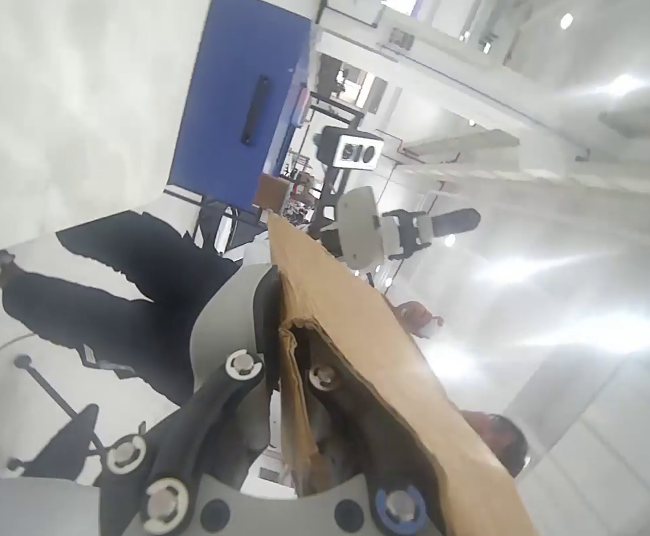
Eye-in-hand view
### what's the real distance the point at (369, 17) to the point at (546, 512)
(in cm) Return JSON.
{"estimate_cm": 844}

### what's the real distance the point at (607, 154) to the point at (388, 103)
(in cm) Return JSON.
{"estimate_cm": 417}

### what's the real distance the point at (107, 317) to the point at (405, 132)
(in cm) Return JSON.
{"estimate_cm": 810}

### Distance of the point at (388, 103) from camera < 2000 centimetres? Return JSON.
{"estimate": true}

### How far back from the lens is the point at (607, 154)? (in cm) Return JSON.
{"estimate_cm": 564}

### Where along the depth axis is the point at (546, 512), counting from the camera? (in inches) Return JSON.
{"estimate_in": 182}

